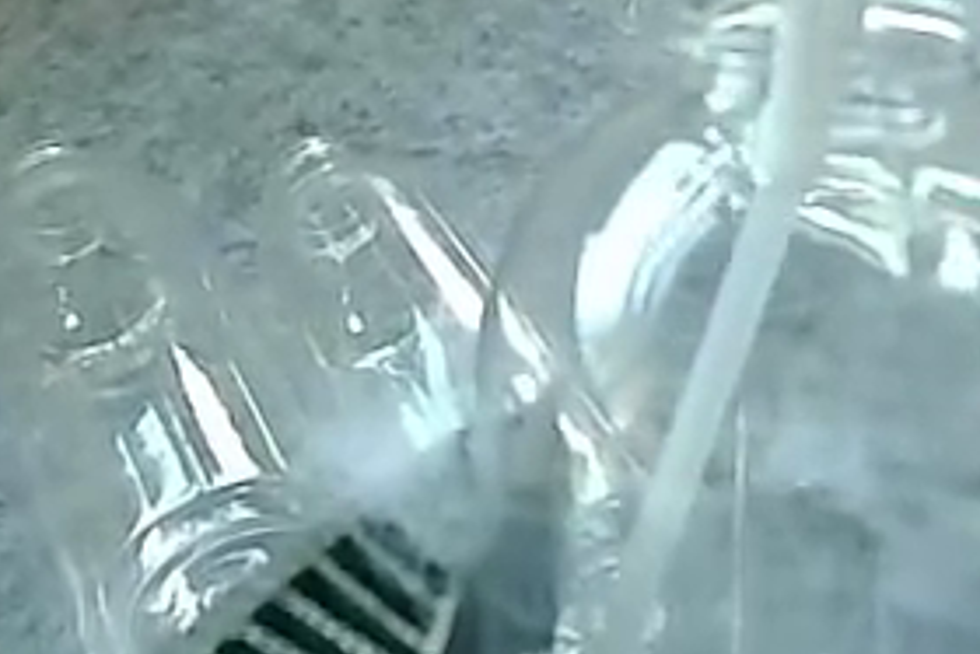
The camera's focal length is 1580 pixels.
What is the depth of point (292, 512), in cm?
25.5
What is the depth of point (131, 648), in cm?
23.9
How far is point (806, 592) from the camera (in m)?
0.108
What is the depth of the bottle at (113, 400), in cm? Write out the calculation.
Real span: about 4.7 cm
Edge pixels: (18, 435), (278, 342)
Apparent span = sqrt((278 - 18)^2 + (435 - 342)^2) = 276 px
Distance from the camera = focal length * real span / apparent span = 1580 * 4.7 / 276 = 26.9 cm
